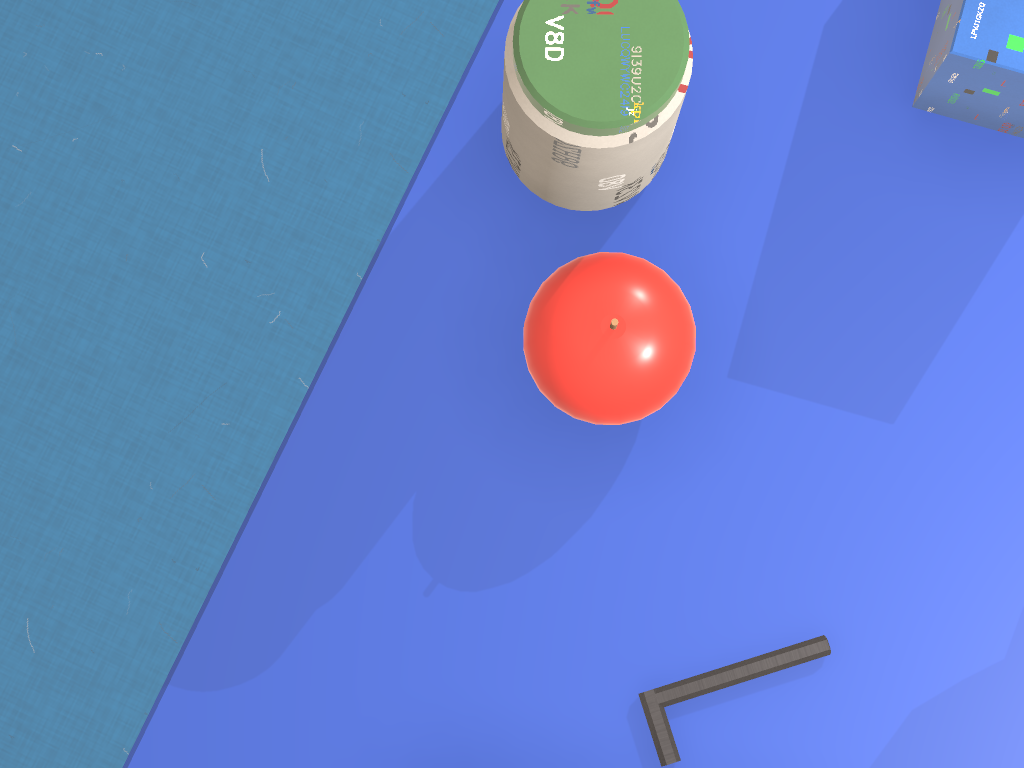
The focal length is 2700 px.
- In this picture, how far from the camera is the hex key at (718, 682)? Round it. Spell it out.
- one hundred centimetres
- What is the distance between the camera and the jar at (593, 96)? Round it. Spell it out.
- ninety centimetres
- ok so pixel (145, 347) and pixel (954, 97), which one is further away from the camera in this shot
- pixel (145, 347)
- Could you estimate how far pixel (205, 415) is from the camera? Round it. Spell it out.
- one hundred eighty-two centimetres
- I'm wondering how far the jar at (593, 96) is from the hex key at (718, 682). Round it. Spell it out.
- twenty-four centimetres
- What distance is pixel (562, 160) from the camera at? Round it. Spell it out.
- ninety-five centimetres
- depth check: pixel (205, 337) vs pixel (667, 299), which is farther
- pixel (205, 337)
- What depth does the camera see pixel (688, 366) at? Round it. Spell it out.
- ninety-nine centimetres
